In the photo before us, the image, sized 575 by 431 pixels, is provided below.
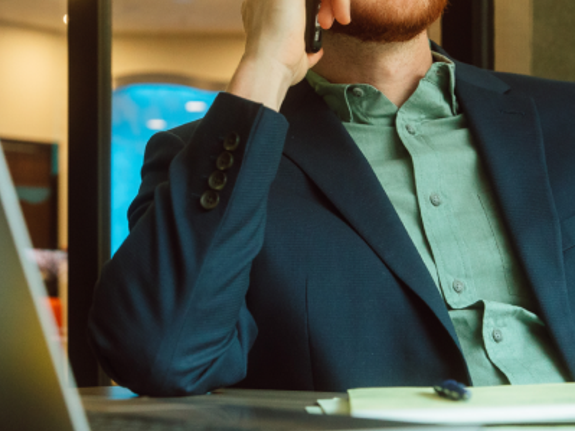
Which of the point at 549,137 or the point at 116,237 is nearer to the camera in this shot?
the point at 549,137

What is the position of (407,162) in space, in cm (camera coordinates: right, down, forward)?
(18, -8, 148)

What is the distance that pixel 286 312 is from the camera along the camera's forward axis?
132 centimetres

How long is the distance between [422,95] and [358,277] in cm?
38

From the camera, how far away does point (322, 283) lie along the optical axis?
131cm

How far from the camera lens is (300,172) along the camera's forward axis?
1397mm

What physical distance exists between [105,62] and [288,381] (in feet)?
4.78

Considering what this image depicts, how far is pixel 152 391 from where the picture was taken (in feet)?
3.80

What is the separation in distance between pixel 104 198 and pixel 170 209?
1.45 metres

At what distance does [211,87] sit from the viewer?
2.88 m

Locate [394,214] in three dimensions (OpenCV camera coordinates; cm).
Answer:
(14, 0, 133)

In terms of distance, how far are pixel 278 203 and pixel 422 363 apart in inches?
11.4

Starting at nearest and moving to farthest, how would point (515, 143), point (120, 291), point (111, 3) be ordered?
point (120, 291) < point (515, 143) < point (111, 3)

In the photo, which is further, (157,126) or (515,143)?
(157,126)

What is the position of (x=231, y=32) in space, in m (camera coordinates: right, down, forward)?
(-0.16, -0.52, 2.78)

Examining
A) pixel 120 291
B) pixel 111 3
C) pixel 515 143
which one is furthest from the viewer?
pixel 111 3

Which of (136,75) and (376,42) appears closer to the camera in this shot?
(376,42)

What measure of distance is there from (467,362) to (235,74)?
49 centimetres

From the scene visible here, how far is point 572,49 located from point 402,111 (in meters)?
1.13

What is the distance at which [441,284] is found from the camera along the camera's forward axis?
1.38m

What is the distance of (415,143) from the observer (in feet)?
4.91

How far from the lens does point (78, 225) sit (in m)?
2.55

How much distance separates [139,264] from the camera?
3.78 ft
